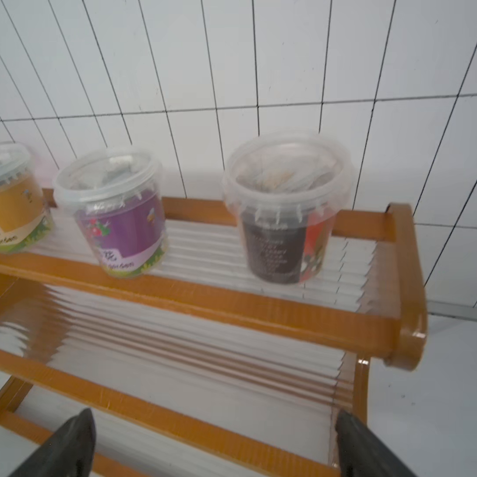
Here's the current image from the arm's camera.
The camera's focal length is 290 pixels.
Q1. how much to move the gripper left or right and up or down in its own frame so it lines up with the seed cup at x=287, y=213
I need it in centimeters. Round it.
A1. right: 3cm and up: 4cm

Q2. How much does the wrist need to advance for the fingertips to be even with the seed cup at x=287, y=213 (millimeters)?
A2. ~75mm

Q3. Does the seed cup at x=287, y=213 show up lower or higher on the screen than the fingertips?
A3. higher

